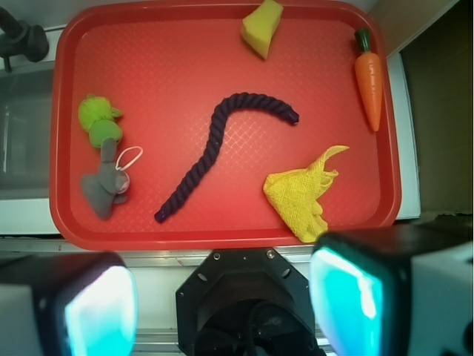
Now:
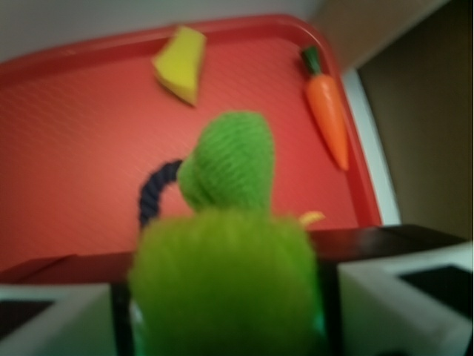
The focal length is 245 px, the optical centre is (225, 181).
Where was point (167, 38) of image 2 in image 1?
[254, 6]
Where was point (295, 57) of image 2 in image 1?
[350, 37]
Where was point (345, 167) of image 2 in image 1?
[376, 128]
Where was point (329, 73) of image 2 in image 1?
[376, 53]
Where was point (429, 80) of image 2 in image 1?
[455, 66]
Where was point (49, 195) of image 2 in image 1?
[147, 102]
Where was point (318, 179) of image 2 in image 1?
[352, 134]
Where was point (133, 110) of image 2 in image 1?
[219, 54]
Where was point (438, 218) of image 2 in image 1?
[451, 186]
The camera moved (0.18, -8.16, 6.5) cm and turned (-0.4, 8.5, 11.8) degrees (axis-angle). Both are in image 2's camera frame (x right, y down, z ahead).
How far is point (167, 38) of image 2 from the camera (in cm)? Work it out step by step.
Same point in image 1: (254, 6)
Lens distortion: too large to triangulate
Depth by eye ≈ 21.3 cm
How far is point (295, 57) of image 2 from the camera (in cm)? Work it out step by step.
Same point in image 1: (350, 37)
Lens distortion: too large to triangulate
Depth by eye ≈ 25.0 cm
